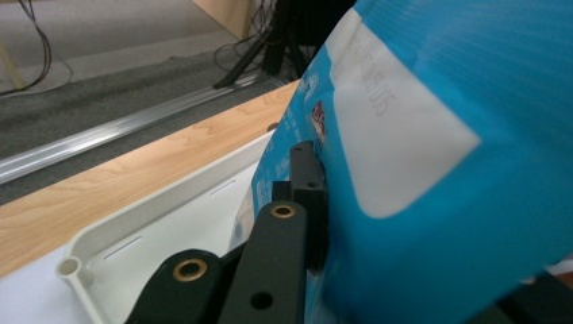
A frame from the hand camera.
Question: Please report the distance between the lens and the pouch seen at [433, 135]. A rough figure will do. Reply in plain English.
Answer: Somewhere near 0.06 meters.

Question: From this vantage point, how far off is point [127, 215]? A rough figure will do. Reply in plain English.
Answer: Estimated at 0.26 meters.

Question: From where the camera stands, is point [396, 254] or point [175, 95] closer? Reply in plain English.
Answer: Point [396, 254], by the look of it.

Question: What's the range from the camera to point [258, 255]? A rough figure will do. Reply in plain English.
Answer: That's 0.06 meters.

